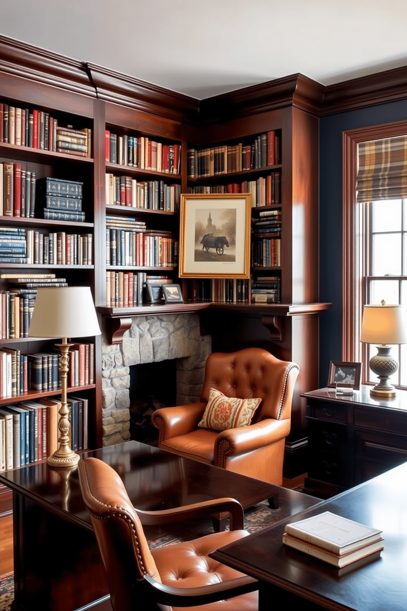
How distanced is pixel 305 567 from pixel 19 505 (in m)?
1.61

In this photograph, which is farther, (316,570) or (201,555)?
(201,555)

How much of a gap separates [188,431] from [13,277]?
158 centimetres

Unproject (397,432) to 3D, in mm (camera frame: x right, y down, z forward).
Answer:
(1190, 780, 3463)

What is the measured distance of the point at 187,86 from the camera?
4.25 m

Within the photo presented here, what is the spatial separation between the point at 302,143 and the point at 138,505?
299 centimetres

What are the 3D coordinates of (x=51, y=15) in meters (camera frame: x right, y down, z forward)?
(-0.84, -1.59, 3.10)

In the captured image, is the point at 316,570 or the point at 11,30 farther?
the point at 11,30

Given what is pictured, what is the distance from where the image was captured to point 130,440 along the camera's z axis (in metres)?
4.42

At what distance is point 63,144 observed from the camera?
3850 mm

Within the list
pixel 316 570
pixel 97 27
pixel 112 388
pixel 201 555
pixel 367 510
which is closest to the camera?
pixel 316 570

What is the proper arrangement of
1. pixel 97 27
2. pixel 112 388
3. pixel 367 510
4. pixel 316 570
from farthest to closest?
pixel 112 388 → pixel 97 27 → pixel 367 510 → pixel 316 570

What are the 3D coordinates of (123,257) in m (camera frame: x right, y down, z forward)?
(-0.61, -0.36, 4.27)

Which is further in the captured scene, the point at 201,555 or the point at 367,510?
the point at 201,555

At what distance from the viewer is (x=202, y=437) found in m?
3.77

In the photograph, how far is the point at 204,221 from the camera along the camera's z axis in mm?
4516

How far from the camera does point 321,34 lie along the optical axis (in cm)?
337

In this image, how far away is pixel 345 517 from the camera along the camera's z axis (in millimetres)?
1582

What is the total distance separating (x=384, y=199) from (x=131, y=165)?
6.24 ft

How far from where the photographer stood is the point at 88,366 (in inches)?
158

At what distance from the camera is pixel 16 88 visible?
3.55 m

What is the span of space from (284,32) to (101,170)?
1544mm

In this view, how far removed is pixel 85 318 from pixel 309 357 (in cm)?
217
